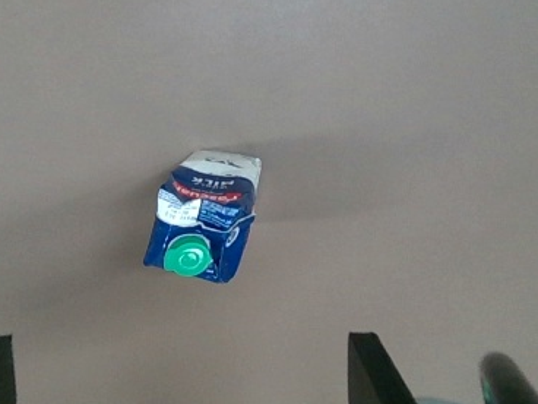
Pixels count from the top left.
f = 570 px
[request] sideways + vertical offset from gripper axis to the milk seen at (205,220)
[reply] It's 0.1 in right and 1.2 in down.
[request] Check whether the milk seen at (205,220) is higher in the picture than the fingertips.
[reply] Yes.
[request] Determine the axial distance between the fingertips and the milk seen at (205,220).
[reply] Estimated 9.9 in.
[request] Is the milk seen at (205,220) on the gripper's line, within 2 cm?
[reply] No
